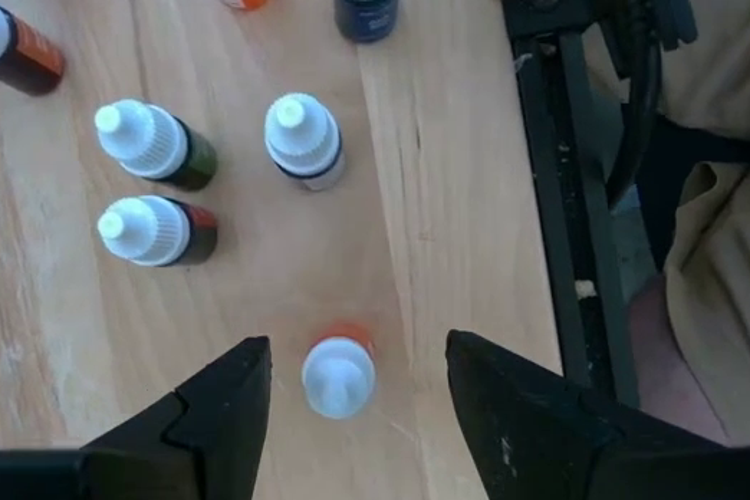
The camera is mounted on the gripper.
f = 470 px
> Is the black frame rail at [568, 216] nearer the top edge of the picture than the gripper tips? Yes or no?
Yes.
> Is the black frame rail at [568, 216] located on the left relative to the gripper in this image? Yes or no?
No.
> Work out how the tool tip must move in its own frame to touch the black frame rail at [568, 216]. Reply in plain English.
The gripper should go 66 millimetres right, 22 millimetres up and 39 millimetres forward.
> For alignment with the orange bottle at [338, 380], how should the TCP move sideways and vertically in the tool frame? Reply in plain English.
You'd go 4 millimetres left and 4 millimetres down.
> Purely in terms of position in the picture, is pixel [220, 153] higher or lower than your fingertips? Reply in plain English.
Pixel [220, 153] is higher in the picture.
